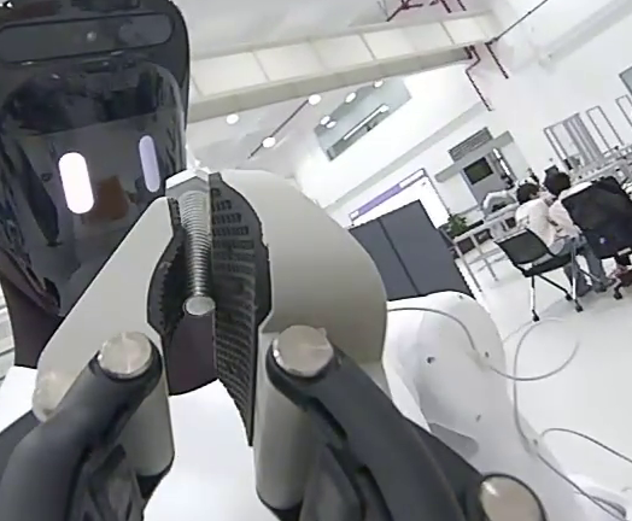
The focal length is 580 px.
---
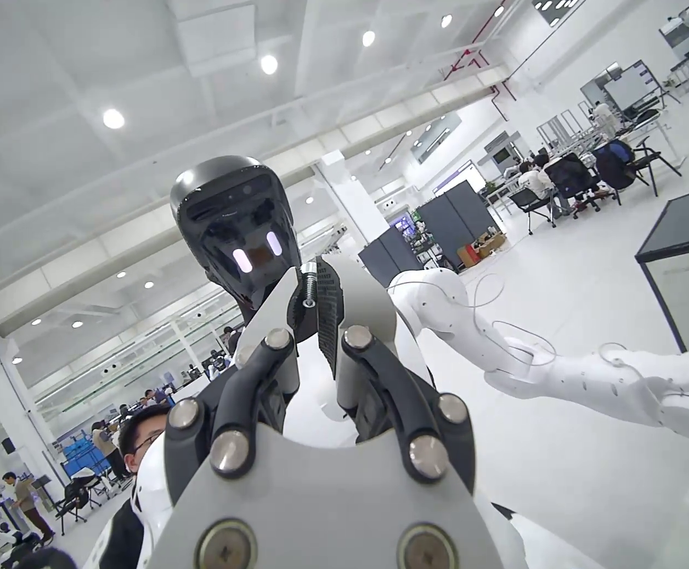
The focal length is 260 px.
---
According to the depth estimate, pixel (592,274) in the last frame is 2.25 metres from the camera.
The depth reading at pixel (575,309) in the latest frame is 1.99 metres.
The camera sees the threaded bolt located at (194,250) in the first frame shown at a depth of 0.12 metres.
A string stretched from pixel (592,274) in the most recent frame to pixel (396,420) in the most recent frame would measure 3.06 metres.
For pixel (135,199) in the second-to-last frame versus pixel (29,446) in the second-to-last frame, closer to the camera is pixel (29,446) in the second-to-last frame.
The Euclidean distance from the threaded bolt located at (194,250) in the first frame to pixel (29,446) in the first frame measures 0.06 metres.
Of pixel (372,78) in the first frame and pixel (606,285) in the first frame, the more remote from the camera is pixel (372,78) in the first frame.
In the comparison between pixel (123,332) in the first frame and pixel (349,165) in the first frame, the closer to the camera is pixel (123,332) in the first frame.
